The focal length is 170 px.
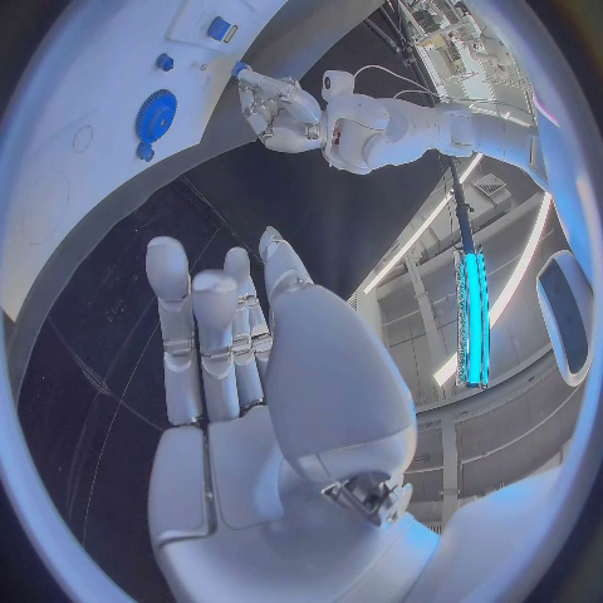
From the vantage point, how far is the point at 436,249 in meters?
2.653

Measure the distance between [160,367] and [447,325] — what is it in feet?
11.323

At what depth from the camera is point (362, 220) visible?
1113 mm

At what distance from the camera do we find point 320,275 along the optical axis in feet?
4.257

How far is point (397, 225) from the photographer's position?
1.164 meters

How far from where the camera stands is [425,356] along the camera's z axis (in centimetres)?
215.6

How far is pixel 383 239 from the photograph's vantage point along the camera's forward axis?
3.980 feet

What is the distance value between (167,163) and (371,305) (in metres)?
3.029

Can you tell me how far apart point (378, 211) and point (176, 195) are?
4.166ft

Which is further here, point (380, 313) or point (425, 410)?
point (380, 313)

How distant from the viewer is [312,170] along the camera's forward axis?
34.69 inches

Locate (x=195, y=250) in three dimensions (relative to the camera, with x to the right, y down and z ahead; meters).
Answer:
(-0.490, -0.196, 0.725)

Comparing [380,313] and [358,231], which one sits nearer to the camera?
[358,231]

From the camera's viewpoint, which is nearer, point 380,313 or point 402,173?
point 402,173

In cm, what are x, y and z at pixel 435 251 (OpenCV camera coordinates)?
(280.2, -79.2, 267.9)

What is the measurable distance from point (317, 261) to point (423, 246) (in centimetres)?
299.6

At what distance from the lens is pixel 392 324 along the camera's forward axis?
112.93 inches
